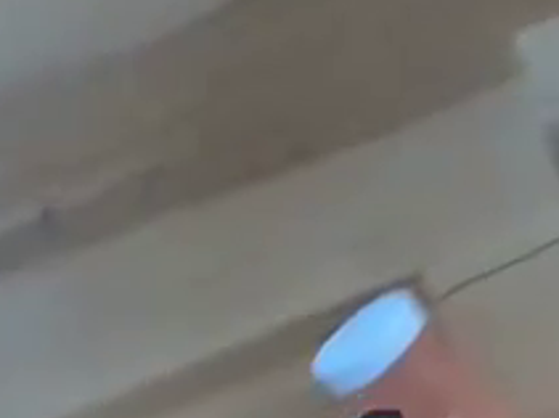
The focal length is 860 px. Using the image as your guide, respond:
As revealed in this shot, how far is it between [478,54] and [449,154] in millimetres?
25

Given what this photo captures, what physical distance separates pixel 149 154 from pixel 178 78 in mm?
18

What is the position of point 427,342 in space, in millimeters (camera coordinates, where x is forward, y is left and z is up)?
(209, -36, -33)

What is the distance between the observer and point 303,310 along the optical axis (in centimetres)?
20.8

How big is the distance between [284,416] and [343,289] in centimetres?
3.4

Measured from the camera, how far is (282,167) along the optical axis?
206 millimetres

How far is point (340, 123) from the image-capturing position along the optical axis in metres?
0.206

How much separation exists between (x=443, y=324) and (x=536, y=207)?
3.7cm

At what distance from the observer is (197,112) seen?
0.674 feet

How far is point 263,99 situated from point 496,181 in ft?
0.190

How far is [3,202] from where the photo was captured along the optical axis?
206mm

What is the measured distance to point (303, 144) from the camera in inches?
8.11

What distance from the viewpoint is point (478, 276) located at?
208 mm

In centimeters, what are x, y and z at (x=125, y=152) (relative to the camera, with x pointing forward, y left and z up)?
(20.6, 3.2, 1.2)

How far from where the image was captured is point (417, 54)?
205mm

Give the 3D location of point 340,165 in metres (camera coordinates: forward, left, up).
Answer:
(0.206, -0.015, 0.010)

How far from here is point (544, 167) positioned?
0.678 ft

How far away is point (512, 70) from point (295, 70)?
0.169 feet
